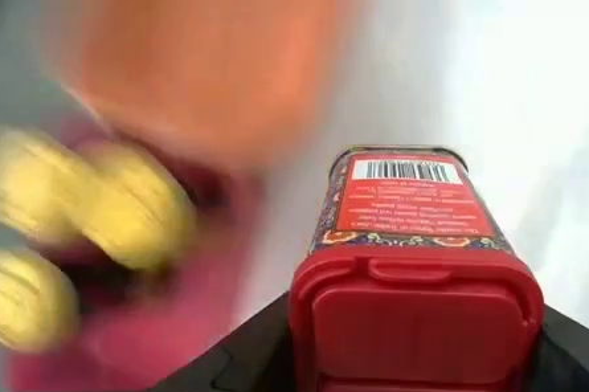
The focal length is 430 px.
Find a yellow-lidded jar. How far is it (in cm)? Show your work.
Position in the image: (20, 298)
Edge pixels: (21, 250), (21, 350)
Span in pixels = 350 - 250 = 100 px
True span ≈ 5.2 cm
Depth = focal length · true span / span in pixels = 430 · 5.2 / 100 = 22.4 cm
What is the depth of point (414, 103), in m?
0.293
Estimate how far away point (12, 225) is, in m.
0.218
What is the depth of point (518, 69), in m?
0.280
